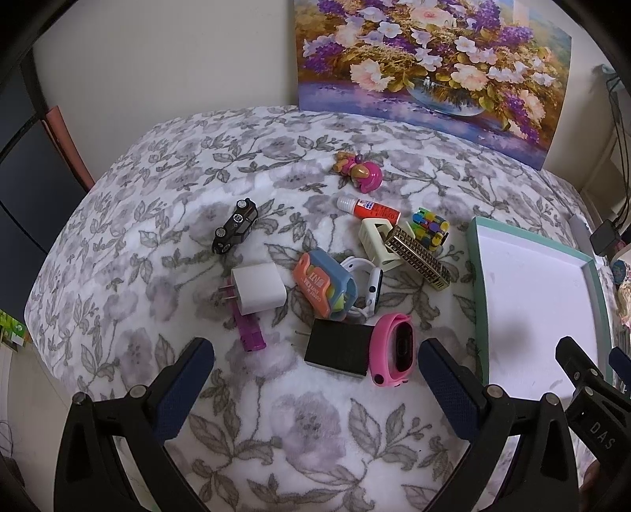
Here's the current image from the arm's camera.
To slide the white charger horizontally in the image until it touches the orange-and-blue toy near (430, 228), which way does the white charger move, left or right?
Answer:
right
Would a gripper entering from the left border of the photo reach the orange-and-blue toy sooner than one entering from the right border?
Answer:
no
